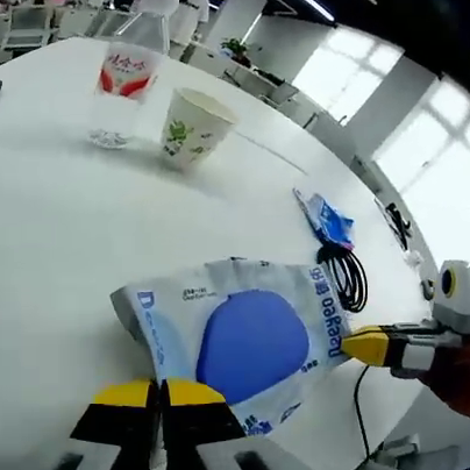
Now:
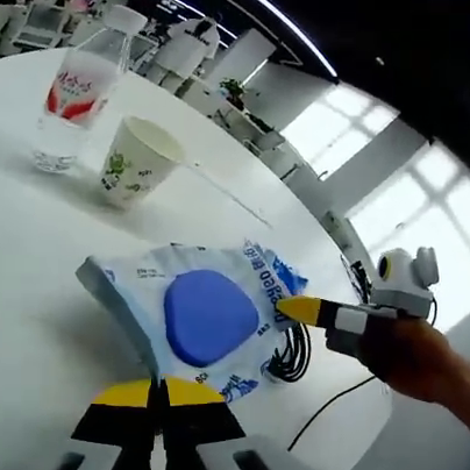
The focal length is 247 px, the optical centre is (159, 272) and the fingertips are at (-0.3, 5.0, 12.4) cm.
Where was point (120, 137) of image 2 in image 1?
[175, 107]
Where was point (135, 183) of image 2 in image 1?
[198, 146]
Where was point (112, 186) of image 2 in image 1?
[175, 152]
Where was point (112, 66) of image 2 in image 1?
[157, 45]
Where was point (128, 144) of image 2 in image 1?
[186, 112]
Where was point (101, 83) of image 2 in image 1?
[152, 60]
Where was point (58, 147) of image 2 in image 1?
[116, 123]
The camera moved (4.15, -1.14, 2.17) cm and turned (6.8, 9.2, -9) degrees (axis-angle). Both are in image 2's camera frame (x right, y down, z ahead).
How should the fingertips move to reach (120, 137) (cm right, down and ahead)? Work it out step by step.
In image 1: (175, 107)
Lens distortion: too large to triangulate
Depth ≈ 19.7 cm
Right of the camera ≈ -3.5 cm
Down from the camera ≈ -12.2 cm
From the fingertips = (right, down, depth) - fingertips = (-3.5, -12.2, 19.7) - (-0.3, 5.0, 12.4) = (-3.2, -17.2, 7.3) cm
If I closed now, would that point be between the fingertips? no
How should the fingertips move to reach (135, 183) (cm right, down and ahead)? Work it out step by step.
In image 1: (198, 146)
Lens distortion: too large to triangulate
Depth ≈ 22.0 cm
Right of the camera ≈ -2.2 cm
Down from the camera ≈ -8.4 cm
From the fingertips = (right, down, depth) - fingertips = (-2.2, -8.4, 22.0) - (-0.3, 5.0, 12.4) = (-1.9, -13.4, 9.6) cm
If I closed now, would that point be between the fingertips? no
